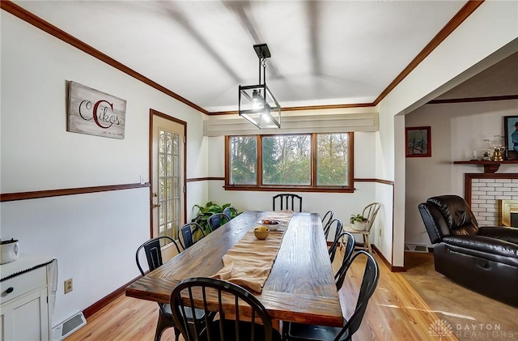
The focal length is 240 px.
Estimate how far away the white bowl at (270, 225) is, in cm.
237.5
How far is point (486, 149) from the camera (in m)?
3.768
